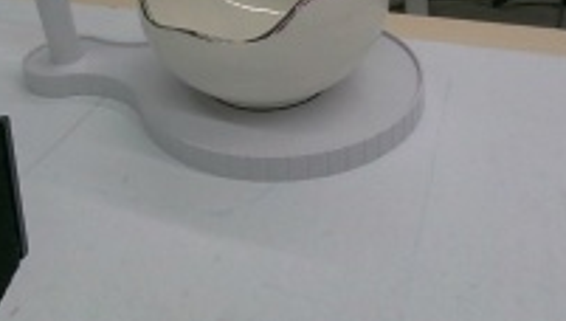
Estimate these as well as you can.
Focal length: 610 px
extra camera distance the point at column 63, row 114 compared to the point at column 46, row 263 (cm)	9
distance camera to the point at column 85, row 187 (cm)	31
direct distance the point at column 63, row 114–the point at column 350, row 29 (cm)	18
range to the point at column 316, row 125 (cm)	33
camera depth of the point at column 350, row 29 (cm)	30
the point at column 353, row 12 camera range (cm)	29
